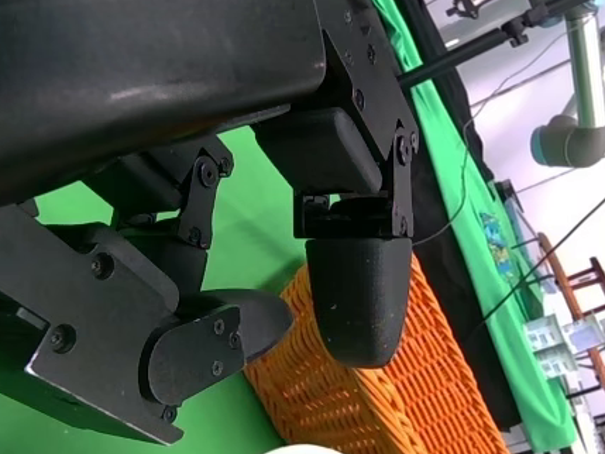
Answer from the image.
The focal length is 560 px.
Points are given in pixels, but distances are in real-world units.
- How distant is the spot at pixel column 105, row 363 from the spot at pixel column 466, row 78?
- Just about 1824mm.
- Could you check if the spot at pixel column 105, row 363 is closer to the camera than 60mm? (yes/no)
- No
- Identify whichever of the spot at pixel column 473, row 203 and the spot at pixel column 313, row 387 lies farther from the camera.
- The spot at pixel column 473, row 203, I'd say.
- Could you check which is nearer to the camera, the spot at pixel column 278, row 360 or the spot at pixel column 466, row 78?
- The spot at pixel column 278, row 360 is in front.
- Could you estimate how far the spot at pixel column 275, row 238 is from the camera?
- I'd say 426mm.
- depth of the spot at pixel column 566, row 260
- It's roughly 1799mm from the lens.
